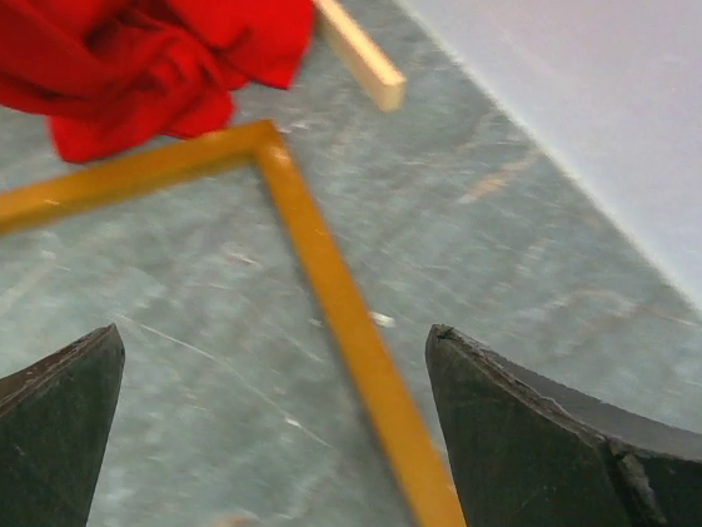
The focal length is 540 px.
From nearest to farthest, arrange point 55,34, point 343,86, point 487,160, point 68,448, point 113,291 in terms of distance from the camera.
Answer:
point 68,448 → point 55,34 → point 113,291 → point 487,160 → point 343,86

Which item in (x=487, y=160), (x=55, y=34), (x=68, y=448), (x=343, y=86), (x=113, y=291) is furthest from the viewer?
(x=343, y=86)

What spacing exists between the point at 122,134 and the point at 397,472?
0.255 metres

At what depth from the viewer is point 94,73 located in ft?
0.852

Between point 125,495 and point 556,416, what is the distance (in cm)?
20.6

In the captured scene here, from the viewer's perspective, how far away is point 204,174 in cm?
32.6

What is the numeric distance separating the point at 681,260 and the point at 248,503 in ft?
0.877

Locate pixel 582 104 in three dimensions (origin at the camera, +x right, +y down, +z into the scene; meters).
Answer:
(0.138, -0.096, 0.349)

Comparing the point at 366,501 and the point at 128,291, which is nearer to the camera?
the point at 366,501

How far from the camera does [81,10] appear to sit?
26.1 centimetres

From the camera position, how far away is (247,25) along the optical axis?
0.350m

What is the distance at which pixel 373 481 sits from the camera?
0.240 meters

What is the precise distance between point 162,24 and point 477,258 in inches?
9.31

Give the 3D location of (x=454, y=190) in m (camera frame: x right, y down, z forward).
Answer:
(0.061, -0.043, 0.336)

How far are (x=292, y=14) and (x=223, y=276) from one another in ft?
0.615

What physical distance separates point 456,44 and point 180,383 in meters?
0.317

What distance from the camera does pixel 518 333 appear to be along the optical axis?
28.7 centimetres

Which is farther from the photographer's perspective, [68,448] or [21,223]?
[21,223]

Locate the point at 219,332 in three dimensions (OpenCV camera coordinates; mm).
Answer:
(-68, 36, 273)

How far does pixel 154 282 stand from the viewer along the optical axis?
0.286 meters

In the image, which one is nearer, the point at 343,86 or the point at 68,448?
the point at 68,448

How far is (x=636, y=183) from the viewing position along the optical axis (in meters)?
0.334

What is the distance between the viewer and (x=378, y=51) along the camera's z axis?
0.403 meters
